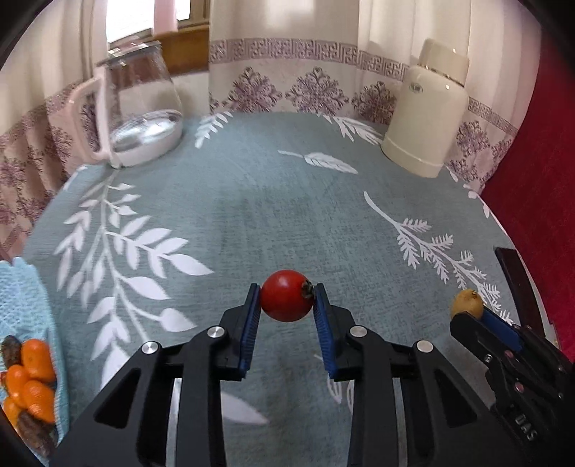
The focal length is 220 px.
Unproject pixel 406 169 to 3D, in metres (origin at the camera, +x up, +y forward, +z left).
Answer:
(0.114, 0.328, -0.207)

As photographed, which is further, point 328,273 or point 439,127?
point 439,127

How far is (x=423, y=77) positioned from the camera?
224mm

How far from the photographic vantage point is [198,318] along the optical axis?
14.7 cm

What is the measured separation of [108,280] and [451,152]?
946 millimetres

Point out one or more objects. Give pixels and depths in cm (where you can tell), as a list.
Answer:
- cream thermos (428, 108): 24.8 cm
- brown fruit (466, 304): 10.4 cm
- small red tomato (286, 295): 11.1 cm
- pale blue basket (25, 305)
- glass kettle (138, 108)

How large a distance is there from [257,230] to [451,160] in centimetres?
79.9

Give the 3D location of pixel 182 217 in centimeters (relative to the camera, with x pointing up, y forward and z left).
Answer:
(1.8, 20.9, 10.5)

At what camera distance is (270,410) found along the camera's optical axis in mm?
109

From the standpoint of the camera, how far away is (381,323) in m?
0.155

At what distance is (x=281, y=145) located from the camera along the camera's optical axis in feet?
1.049

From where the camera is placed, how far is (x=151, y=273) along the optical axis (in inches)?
6.52

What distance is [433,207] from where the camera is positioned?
263mm

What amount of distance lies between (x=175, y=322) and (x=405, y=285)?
197mm

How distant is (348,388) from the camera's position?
122 millimetres

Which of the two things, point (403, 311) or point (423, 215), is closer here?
point (403, 311)

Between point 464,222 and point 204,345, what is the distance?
0.352 metres

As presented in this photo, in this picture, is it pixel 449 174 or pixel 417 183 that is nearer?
pixel 417 183
